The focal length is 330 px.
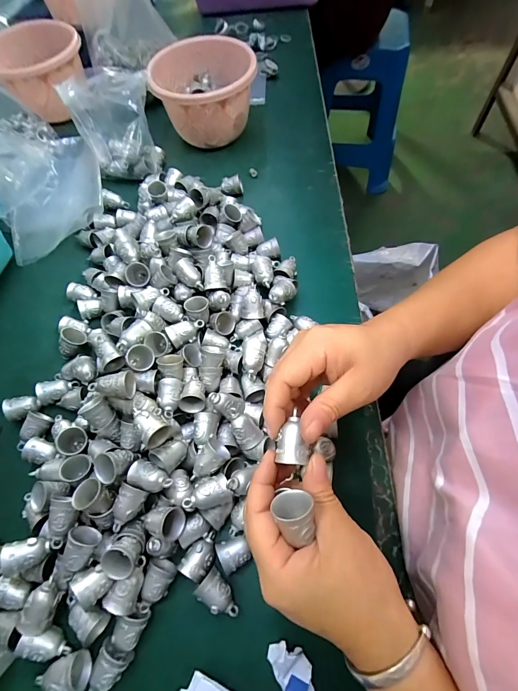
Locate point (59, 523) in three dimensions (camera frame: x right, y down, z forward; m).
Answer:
(-0.161, 0.144, 0.265)

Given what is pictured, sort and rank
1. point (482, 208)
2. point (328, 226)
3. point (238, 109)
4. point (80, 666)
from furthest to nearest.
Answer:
point (482, 208)
point (238, 109)
point (328, 226)
point (80, 666)

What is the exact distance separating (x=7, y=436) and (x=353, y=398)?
0.34 metres

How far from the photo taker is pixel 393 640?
16.4 cm

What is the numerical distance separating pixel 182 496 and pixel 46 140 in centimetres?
56.8

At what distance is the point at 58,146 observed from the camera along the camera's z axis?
20.97 inches

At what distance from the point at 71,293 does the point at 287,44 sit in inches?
25.01

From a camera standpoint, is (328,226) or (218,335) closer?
(218,335)

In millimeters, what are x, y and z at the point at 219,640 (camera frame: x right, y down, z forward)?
(-30, 228, 248)

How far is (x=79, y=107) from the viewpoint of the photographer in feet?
1.58

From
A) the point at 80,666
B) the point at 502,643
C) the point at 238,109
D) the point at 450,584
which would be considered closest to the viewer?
the point at 502,643

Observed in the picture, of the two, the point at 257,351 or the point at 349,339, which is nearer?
the point at 349,339

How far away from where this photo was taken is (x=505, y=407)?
19.6cm

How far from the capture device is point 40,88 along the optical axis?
54.3 cm

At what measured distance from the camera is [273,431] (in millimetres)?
224

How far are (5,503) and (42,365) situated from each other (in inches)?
5.59

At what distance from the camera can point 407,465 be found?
0.950 feet

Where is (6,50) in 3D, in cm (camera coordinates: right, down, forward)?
(-42.3, -49.3, 58.6)

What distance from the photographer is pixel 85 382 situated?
332 millimetres

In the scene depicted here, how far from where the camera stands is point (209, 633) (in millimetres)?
249

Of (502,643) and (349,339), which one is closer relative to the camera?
(502,643)

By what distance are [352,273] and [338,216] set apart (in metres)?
0.09

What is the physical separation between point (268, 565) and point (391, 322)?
18.8 cm
